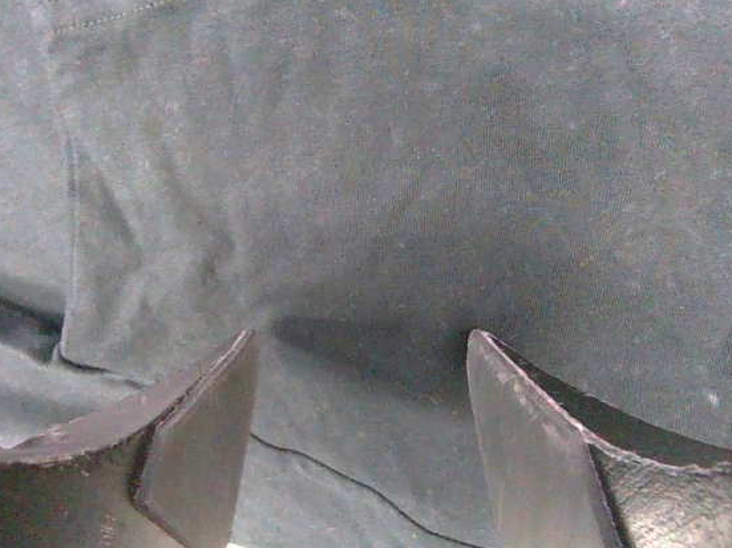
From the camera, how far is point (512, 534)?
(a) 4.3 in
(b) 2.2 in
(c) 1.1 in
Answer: (a) 4.3 in
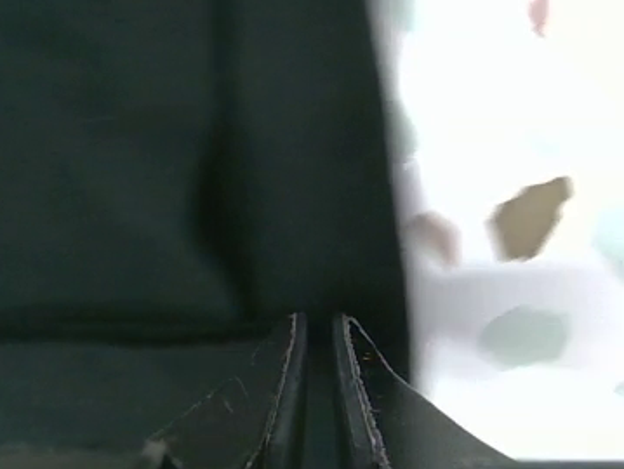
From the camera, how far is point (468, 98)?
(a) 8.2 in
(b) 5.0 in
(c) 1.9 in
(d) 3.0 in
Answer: (b) 5.0 in
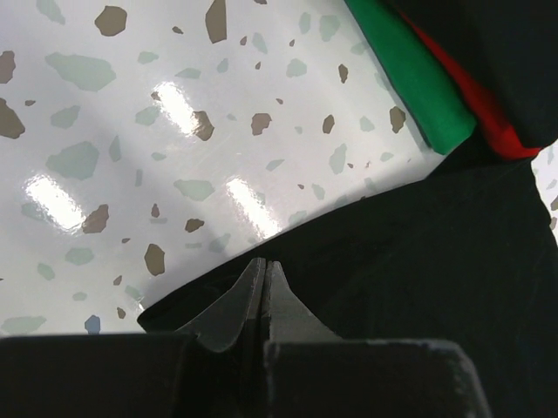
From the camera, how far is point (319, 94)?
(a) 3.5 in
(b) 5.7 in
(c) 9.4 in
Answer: (c) 9.4 in
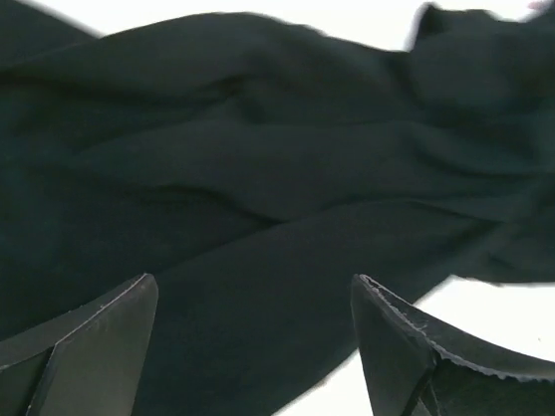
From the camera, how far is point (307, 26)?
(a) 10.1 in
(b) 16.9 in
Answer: (a) 10.1 in
